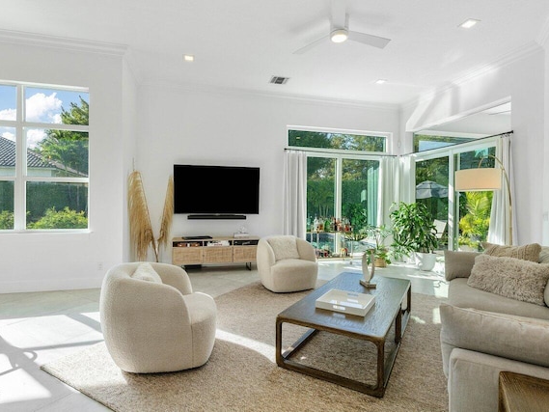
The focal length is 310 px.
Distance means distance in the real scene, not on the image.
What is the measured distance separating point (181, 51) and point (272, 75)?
1.51 metres

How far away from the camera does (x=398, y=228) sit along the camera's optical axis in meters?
6.05

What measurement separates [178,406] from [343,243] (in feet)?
17.1

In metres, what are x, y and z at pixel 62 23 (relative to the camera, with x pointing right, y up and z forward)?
(-2.52, 2.17, 3.72)

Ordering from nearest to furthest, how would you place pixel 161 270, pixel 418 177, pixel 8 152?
pixel 161 270 → pixel 8 152 → pixel 418 177

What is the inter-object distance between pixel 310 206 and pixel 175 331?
463 centimetres

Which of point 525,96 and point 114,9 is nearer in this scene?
point 114,9

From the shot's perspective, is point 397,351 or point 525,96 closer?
point 397,351

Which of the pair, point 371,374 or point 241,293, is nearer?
point 371,374

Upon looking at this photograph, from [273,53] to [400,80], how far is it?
7.71 ft

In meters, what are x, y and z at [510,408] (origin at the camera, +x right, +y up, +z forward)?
(0.78, -0.67, 1.04)

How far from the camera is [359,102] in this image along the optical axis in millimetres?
6538

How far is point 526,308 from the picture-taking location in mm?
2435

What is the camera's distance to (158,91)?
5.50 metres

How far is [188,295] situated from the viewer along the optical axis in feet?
9.23

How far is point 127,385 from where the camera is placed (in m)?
2.10

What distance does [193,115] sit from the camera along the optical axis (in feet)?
18.6

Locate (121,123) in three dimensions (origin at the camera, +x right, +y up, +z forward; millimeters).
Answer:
(-2147, 1148, 4383)

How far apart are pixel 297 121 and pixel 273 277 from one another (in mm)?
3402

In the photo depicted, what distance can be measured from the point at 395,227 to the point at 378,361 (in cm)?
454

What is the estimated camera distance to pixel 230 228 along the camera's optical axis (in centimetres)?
591

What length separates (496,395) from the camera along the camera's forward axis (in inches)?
51.0

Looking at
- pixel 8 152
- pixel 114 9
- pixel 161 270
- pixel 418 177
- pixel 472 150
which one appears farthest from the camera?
pixel 418 177
